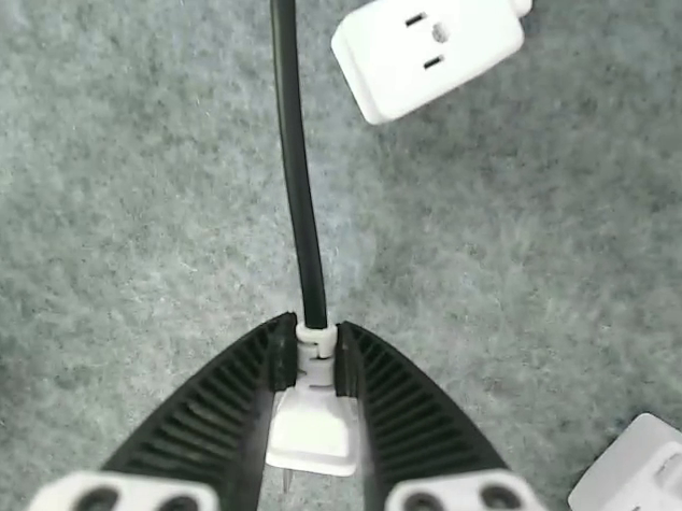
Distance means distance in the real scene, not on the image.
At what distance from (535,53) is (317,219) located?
0.298ft

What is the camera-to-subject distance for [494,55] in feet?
0.427

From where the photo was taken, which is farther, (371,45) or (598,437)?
(598,437)

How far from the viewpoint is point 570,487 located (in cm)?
19.9

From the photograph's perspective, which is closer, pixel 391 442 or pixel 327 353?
pixel 391 442

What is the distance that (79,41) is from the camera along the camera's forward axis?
0.173 metres

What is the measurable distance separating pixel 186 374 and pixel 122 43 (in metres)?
0.125

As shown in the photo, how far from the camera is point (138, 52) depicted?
0.559ft

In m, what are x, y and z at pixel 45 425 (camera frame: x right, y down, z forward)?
(-0.123, 0.071, 0.203)

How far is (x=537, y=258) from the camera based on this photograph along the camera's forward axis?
0.579 ft

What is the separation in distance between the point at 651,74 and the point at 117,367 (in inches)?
8.72

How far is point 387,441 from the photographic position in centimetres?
8.9

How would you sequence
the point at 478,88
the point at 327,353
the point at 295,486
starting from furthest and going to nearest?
the point at 295,486, the point at 478,88, the point at 327,353

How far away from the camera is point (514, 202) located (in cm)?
17.2

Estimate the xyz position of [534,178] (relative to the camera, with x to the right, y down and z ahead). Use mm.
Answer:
(67, -27, 170)

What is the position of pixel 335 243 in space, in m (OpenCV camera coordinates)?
(-0.002, -0.004, 0.177)

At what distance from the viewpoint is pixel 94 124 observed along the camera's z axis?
0.179 m

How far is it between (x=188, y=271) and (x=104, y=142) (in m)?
0.056

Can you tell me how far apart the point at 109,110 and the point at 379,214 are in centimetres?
10.5

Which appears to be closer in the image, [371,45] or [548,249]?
[371,45]

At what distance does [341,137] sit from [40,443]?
0.582 feet

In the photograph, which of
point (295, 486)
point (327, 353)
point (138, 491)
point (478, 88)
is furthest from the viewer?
point (295, 486)

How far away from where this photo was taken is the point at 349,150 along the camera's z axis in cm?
17.0
